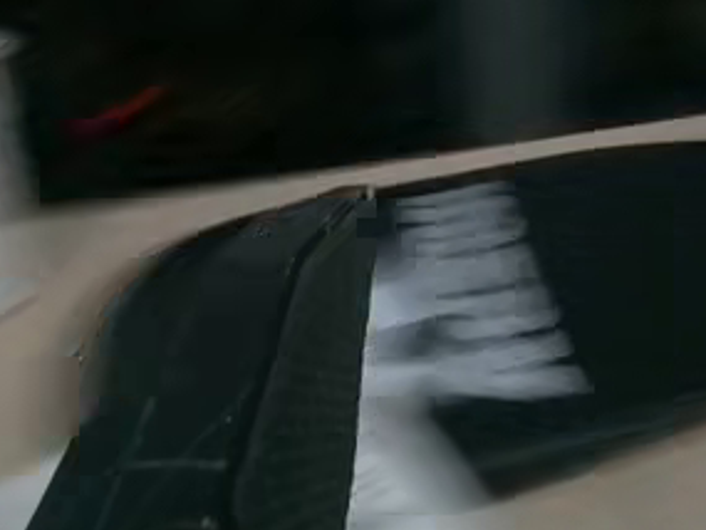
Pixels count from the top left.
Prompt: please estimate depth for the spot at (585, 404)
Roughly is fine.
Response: The camera is 38 cm from the spot at (585, 404).

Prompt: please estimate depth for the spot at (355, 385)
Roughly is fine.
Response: The camera is 9 cm from the spot at (355, 385).

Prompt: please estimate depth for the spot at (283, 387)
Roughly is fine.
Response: The camera is 7 cm from the spot at (283, 387).

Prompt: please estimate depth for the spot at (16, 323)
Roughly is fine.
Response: The camera is 52 cm from the spot at (16, 323).

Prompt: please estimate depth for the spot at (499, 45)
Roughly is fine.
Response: The camera is 84 cm from the spot at (499, 45).

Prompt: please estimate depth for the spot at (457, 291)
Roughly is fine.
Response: The camera is 45 cm from the spot at (457, 291).

